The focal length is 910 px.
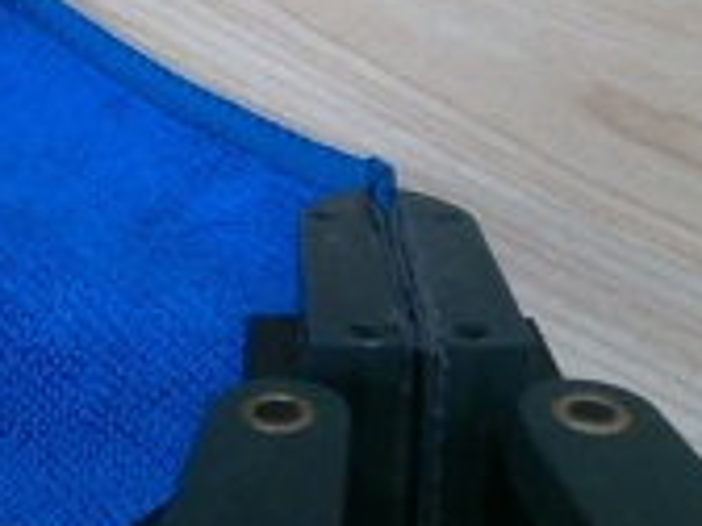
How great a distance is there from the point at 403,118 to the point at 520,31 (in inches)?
1.01

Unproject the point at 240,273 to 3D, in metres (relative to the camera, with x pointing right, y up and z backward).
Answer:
(-0.015, -0.001, -0.119)

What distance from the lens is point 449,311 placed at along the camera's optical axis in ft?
0.268

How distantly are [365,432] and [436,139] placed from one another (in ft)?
0.239

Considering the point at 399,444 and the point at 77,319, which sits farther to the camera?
the point at 77,319

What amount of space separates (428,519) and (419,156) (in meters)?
0.073

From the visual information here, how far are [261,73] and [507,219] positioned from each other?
0.158 feet

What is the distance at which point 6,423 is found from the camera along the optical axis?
0.107 meters

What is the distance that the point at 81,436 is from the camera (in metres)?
0.105

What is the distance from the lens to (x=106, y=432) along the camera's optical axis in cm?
10.5

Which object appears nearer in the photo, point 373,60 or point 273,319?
point 273,319

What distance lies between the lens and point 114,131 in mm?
141

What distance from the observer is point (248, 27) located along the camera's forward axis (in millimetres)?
155

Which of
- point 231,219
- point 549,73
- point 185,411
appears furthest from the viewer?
point 549,73

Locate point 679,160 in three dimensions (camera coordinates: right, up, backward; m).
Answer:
(0.049, 0.015, -0.138)

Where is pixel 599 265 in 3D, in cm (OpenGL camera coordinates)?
(3.5, 0.0, -13.2)

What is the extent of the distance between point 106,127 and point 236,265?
3.9 cm

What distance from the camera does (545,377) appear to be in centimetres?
8.2

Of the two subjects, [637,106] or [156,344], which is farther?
[637,106]

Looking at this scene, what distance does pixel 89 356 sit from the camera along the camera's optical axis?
111 millimetres

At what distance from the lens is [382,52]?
0.151m

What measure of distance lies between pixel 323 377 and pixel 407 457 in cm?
1.0

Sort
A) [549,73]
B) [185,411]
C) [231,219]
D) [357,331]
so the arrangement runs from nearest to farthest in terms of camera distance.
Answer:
[357,331], [185,411], [231,219], [549,73]
